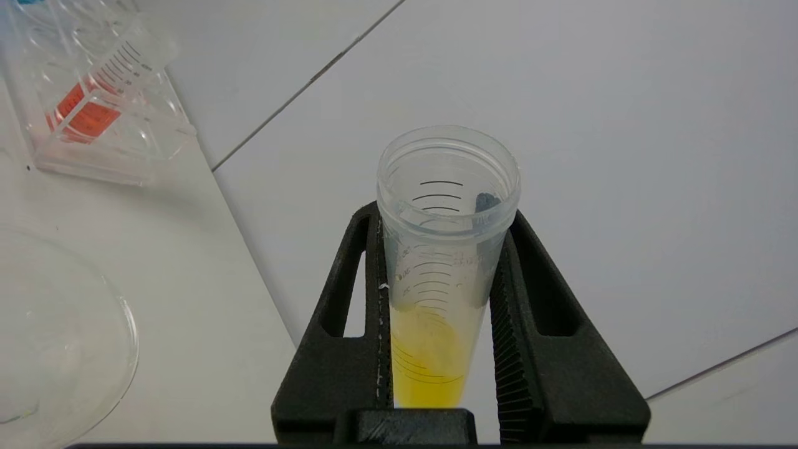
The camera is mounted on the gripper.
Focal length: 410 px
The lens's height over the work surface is 245 mm.
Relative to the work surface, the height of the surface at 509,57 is 310 mm.
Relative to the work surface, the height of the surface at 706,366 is 286 mm.
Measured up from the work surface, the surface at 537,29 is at 341 mm.
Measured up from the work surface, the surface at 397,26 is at 251 mm.
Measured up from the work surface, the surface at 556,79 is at 328 mm.
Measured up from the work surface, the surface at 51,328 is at 0 mm.
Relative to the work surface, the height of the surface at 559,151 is 296 mm.
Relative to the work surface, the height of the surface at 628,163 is 329 mm.
